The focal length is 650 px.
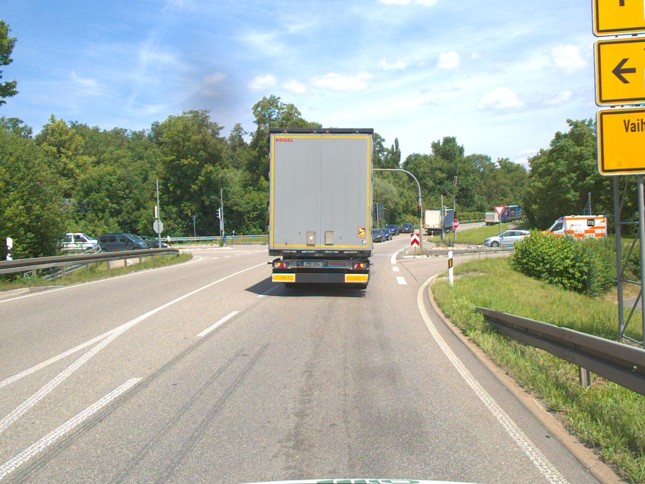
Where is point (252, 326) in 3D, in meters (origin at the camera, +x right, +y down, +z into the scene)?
(-1.18, 1.37, 11.05)

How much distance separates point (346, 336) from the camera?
33.1 ft

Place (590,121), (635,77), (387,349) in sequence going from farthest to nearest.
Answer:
1. (387,349)
2. (590,121)
3. (635,77)

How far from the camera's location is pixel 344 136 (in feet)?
51.1

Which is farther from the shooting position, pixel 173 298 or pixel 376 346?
pixel 173 298

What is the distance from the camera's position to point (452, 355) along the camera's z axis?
329 inches

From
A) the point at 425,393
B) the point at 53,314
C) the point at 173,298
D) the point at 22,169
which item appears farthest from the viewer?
the point at 22,169

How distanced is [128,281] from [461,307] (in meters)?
12.4

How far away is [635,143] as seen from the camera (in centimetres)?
768

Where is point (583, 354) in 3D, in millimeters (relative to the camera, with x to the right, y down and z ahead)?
(2367, 972, 5854)

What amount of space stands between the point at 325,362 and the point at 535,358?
243 centimetres

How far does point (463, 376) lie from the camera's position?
7.13m

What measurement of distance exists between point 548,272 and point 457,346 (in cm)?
1468

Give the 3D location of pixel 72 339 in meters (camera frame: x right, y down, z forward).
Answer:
(-3.74, 1.39, 9.82)

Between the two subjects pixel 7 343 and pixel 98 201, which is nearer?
pixel 7 343

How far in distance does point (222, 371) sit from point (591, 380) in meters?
3.91

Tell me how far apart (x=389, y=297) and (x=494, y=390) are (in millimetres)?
9488

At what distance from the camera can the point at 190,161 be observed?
73.2 m

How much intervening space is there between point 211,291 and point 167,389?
10709mm

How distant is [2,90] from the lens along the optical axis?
62.7 feet

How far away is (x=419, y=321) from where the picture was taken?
1159 centimetres

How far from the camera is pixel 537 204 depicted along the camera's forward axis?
2792 inches

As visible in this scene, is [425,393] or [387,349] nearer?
[425,393]
